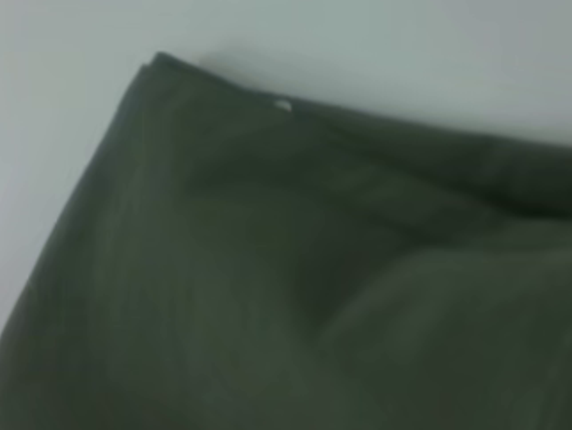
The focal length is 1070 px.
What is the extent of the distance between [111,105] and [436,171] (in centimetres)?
15.7

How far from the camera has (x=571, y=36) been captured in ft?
1.00

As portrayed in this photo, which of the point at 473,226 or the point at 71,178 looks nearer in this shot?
the point at 473,226

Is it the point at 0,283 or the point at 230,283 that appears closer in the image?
the point at 230,283

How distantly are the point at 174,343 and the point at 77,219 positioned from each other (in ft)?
0.26

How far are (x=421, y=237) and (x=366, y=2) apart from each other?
0.10 meters

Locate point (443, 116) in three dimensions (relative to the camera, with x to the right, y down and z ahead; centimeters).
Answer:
(4.7, -3.0, 32.2)

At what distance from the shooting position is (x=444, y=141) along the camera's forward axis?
0.31 meters

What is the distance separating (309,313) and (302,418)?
29 millimetres

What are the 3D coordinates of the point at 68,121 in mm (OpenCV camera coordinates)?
(-87, -37, 429)

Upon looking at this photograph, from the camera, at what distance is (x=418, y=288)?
0.911ft

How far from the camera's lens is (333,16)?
36.3 cm

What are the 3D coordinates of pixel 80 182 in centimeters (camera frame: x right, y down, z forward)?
(-7.6, -1.2, 39.9)

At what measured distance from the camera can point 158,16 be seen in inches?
16.50

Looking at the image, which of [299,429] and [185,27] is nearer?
[299,429]

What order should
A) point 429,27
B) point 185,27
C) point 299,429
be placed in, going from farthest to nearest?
point 185,27
point 429,27
point 299,429

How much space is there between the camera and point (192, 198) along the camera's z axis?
350mm

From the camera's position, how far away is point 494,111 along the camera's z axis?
31.2cm

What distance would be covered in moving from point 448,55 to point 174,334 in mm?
120

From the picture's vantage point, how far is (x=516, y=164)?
0.29 metres

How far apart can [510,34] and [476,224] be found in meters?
0.07

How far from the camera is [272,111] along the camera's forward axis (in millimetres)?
352

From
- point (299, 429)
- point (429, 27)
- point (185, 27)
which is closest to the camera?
point (299, 429)
